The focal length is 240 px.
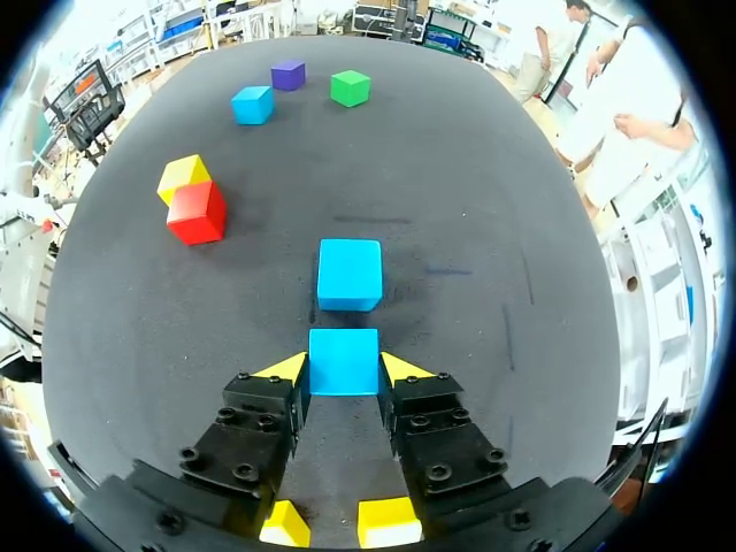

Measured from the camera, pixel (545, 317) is 14.3cm away.
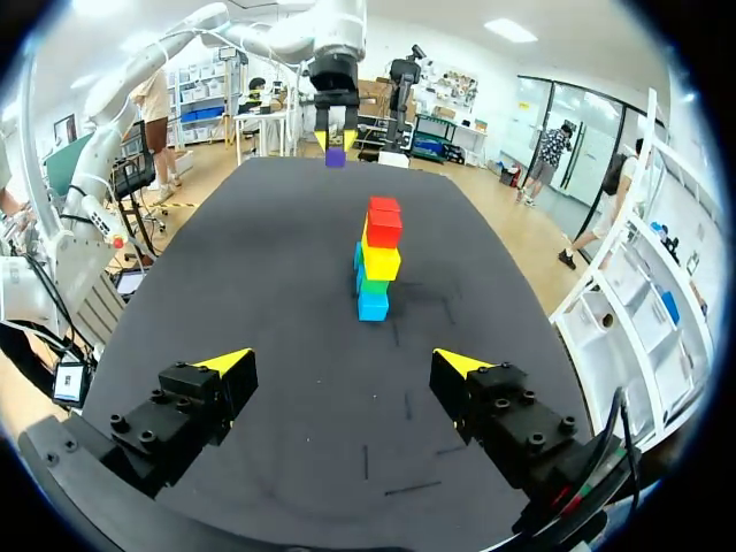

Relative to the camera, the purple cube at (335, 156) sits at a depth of 37.1cm.
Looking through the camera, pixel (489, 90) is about 290.2cm away.
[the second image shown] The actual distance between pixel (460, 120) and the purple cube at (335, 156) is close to 430.2cm.
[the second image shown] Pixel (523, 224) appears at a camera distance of 230.9cm.
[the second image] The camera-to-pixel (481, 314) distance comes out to 31.4cm.
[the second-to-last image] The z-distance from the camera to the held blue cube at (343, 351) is 9.9cm.
